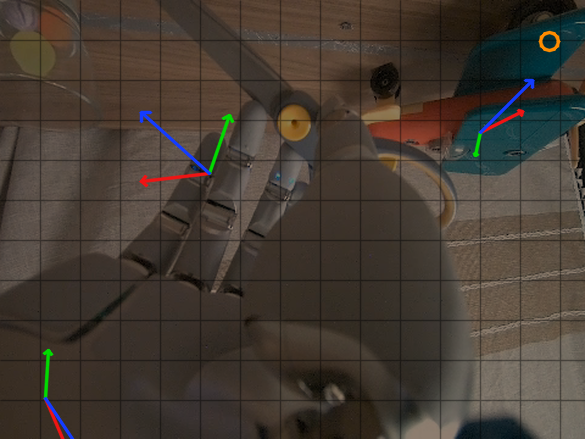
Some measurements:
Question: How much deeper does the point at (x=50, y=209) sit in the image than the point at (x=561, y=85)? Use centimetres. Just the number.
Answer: 9.8

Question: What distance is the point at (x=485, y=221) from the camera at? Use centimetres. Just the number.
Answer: 78.0

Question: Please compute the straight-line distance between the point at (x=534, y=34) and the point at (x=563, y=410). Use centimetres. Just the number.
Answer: 92.6

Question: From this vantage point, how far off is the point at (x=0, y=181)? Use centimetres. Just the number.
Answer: 42.1

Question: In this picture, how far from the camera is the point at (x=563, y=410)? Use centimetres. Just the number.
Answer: 76.4

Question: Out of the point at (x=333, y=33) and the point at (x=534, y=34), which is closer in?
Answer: point at (x=534, y=34)

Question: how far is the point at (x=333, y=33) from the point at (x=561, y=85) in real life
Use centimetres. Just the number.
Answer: 27.5

